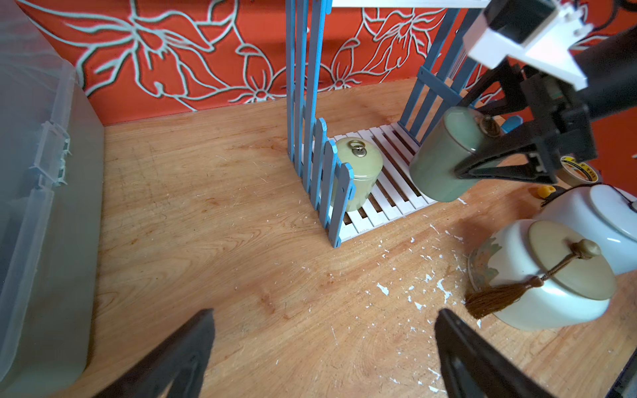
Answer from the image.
approach-axis distance from the jaw tips to the white canister at column 527, row 247 ... 163 mm.
the green canister at column 465, row 130 in-plane end effector correction ... 163 mm to the right and 32 mm up.
remaining stroke from the jaw tips to the green canister at column 465, row 130 ... 193 mm.
left or right from the fingertips to the white canister at column 527, row 247 ... Right.
